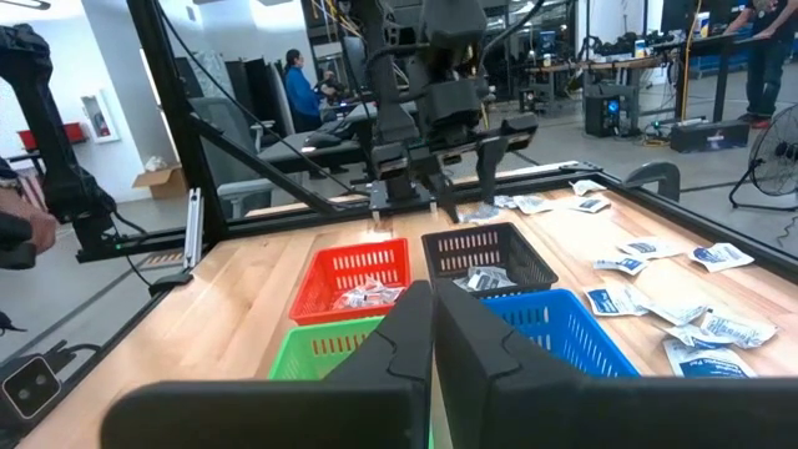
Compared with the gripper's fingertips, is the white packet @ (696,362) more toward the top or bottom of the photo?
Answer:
bottom
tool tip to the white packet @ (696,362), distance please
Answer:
30.7 centimetres
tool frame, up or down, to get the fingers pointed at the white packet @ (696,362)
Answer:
down
